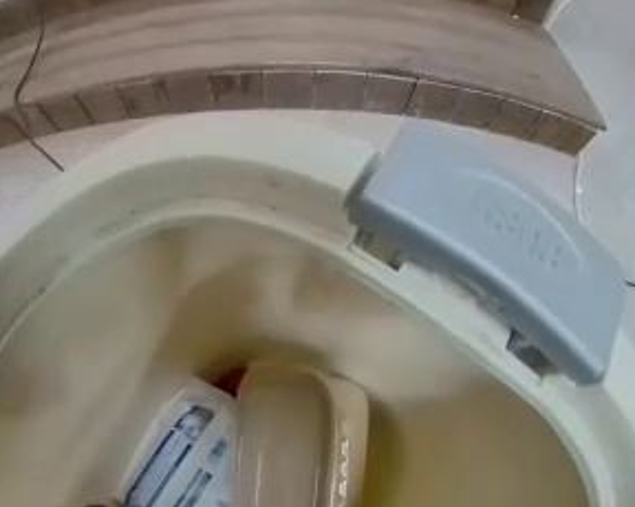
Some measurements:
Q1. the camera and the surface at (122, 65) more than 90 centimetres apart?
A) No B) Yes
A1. A) No

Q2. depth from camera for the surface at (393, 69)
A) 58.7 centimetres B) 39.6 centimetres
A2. A) 58.7 centimetres

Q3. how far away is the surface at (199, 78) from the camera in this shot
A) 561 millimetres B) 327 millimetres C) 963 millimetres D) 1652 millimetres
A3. A) 561 millimetres

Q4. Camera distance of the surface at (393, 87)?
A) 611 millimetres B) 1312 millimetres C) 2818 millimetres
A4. A) 611 millimetres

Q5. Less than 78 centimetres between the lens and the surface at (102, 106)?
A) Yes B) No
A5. A) Yes

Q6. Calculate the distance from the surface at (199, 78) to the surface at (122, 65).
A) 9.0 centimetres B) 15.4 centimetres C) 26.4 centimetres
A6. B) 15.4 centimetres

